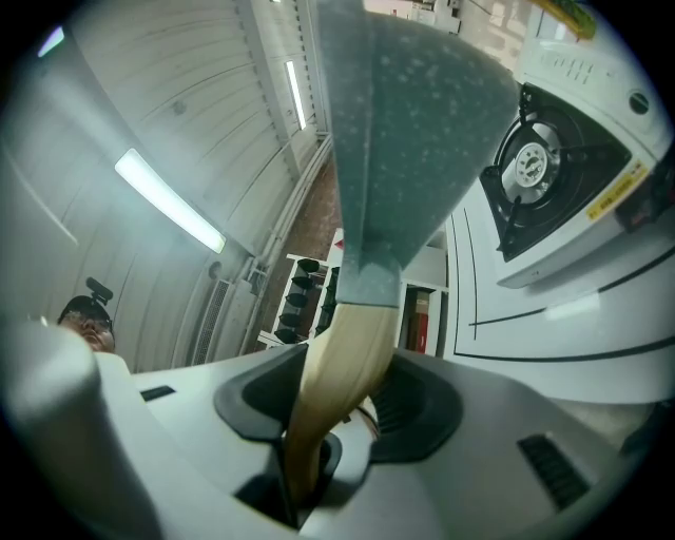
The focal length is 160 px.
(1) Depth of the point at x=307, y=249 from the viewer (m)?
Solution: 2.699
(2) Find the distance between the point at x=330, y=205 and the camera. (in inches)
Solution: 118.6
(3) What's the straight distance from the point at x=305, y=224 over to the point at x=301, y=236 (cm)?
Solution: 28.3
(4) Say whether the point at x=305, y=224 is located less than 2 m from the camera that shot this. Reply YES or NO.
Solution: NO
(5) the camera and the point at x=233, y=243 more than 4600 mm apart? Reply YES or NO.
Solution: NO
